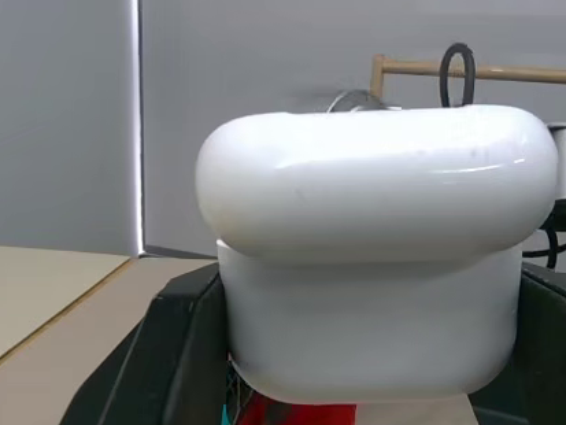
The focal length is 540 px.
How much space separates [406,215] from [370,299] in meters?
0.02

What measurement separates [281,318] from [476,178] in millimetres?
38

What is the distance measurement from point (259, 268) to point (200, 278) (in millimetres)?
11

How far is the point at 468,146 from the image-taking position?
0.07 m

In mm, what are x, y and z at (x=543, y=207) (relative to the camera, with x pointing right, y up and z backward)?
(36, 1, -73)

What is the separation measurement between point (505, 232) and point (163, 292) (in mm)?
51

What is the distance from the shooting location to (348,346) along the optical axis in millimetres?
88

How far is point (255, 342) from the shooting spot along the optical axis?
89 mm

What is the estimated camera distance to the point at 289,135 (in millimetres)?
76

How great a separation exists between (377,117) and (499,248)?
2.6cm

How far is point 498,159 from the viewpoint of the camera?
0.07m

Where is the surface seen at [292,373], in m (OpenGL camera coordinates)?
(0.002, -0.027, -0.090)

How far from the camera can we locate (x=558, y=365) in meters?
0.07

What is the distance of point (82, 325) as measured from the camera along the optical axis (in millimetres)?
486

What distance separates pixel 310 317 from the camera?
8.7 centimetres

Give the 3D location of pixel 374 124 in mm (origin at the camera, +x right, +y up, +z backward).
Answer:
(13, 12, -76)

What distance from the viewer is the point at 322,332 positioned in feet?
0.29
